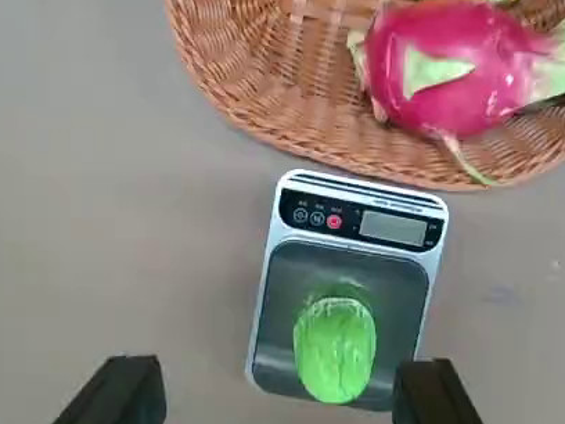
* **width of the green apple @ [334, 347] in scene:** 63 millimeters
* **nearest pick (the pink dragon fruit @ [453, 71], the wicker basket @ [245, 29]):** the pink dragon fruit
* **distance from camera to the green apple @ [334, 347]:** 393 millimeters
